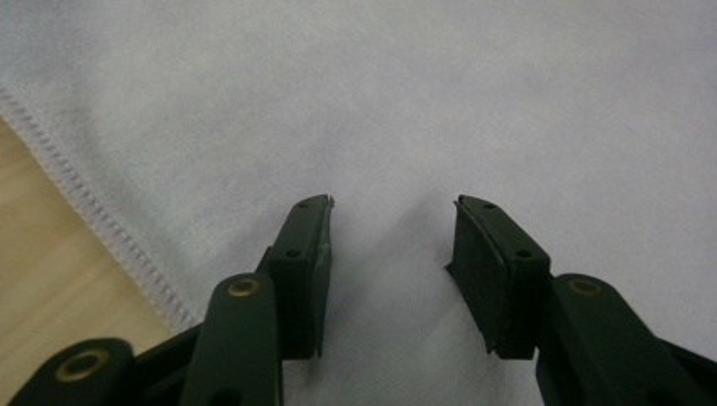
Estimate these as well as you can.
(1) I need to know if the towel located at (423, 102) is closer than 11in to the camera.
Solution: yes
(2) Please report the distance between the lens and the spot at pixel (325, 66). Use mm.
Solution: Approximately 164mm.
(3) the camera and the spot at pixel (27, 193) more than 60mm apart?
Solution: yes
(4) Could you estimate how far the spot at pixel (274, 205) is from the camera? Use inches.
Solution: Looks like 4.8in.
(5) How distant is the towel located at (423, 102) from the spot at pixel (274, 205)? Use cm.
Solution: It's about 8.6cm.
